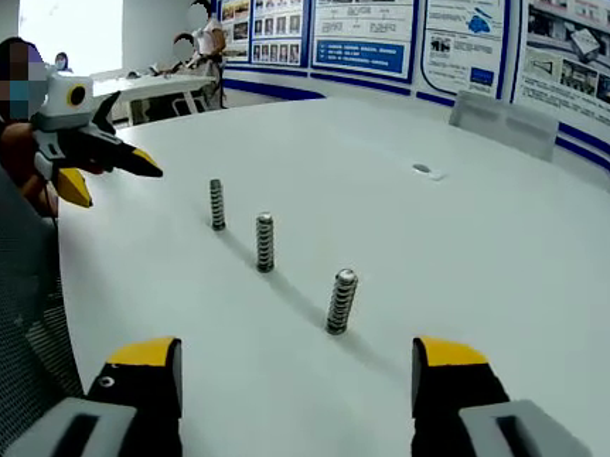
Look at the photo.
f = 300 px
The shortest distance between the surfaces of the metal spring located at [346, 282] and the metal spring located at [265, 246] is 7.9 centimeters.
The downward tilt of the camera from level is 33°.
